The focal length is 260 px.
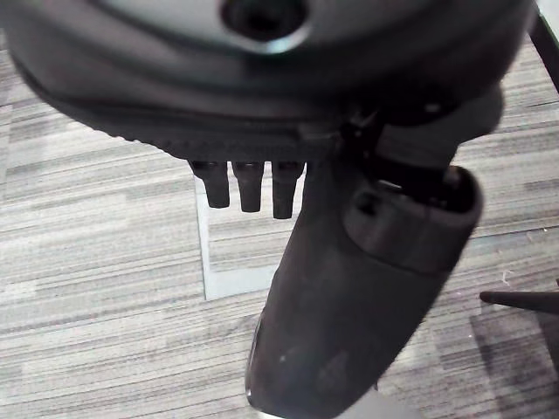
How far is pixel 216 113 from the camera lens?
5.4 cm

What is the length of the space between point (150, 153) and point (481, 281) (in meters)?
0.857

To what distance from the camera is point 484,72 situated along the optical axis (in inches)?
1.98

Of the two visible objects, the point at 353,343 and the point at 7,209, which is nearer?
the point at 353,343

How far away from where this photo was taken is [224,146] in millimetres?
71

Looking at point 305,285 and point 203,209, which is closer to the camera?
point 305,285

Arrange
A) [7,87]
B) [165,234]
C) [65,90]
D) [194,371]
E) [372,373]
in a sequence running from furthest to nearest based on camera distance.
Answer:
[7,87] > [165,234] > [194,371] > [372,373] > [65,90]

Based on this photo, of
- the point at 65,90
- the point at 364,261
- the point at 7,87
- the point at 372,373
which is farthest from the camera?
the point at 7,87

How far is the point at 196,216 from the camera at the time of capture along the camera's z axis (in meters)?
0.633

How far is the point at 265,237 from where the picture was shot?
623mm

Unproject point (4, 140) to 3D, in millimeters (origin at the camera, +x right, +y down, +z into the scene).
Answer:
(-737, -209, 690)

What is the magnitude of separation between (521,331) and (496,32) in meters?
0.772

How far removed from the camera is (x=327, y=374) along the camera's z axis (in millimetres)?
116

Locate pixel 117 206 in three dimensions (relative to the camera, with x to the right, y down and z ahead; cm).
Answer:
(-39.9, -3.0, 64.4)

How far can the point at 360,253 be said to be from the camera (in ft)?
0.277

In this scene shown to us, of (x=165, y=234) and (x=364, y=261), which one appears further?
(x=165, y=234)

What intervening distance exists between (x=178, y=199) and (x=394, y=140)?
647 mm

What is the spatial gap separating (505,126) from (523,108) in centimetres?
8.2

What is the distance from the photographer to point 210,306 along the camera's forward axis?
580 millimetres

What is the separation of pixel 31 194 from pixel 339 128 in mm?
874

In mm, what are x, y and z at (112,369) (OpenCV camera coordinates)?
(-354, 318, 552)

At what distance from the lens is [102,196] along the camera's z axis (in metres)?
0.651

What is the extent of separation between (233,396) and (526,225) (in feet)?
2.528
